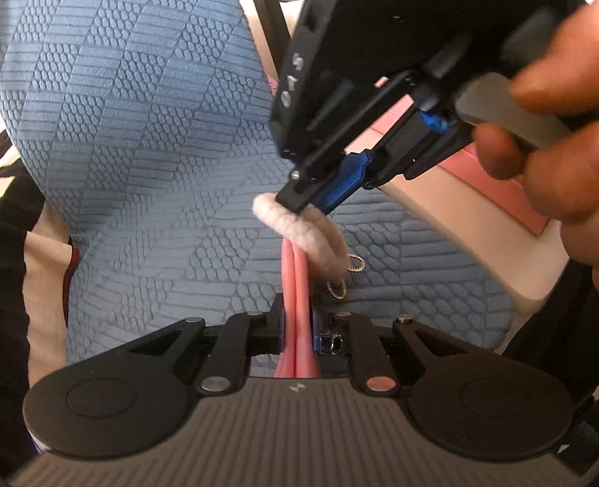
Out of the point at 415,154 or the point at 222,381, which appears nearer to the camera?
the point at 222,381

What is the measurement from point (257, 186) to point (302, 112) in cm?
20.9

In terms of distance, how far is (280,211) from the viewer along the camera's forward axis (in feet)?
0.449

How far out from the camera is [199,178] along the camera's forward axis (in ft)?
1.079

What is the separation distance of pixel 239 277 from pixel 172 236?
0.105 metres

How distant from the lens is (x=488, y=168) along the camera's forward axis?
77 millimetres

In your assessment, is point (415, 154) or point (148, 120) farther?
point (148, 120)

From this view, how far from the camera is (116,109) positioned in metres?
0.261

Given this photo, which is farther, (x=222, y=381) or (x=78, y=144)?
(x=78, y=144)

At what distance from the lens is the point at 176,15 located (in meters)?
0.224

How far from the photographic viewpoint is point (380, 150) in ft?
0.431

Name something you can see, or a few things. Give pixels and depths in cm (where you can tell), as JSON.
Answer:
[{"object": "folded pink strip", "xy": [296, 296], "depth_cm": 12.8}, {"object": "white fluffy ring", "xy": [300, 229]}]

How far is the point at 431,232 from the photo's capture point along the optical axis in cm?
20.3

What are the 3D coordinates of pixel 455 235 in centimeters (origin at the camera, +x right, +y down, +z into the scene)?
(13.0, -0.4, 20.1)

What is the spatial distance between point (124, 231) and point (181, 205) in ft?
0.283

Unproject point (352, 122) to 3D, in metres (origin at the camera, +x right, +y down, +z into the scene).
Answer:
(0.020, -0.041, 0.091)

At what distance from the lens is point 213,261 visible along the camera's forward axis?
9.15 inches

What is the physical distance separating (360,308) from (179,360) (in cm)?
13.3
